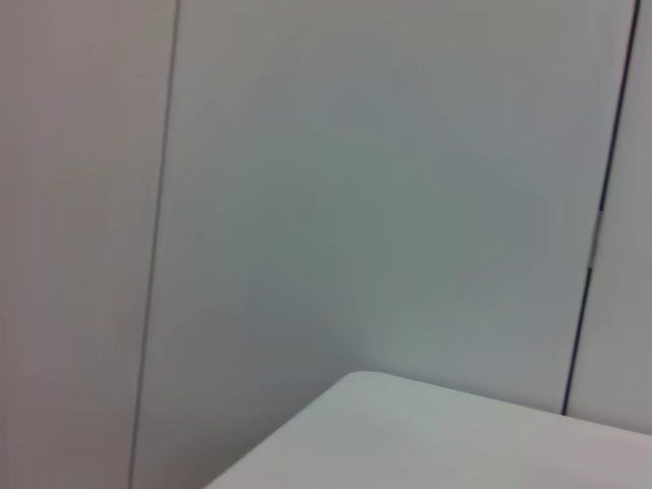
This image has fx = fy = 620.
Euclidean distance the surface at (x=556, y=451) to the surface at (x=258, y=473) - 0.224 m
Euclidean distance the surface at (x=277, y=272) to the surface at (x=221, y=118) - 0.156 m
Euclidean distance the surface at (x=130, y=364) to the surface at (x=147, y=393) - 0.035 m
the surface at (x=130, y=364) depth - 0.657 m
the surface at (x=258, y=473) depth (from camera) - 0.398 m
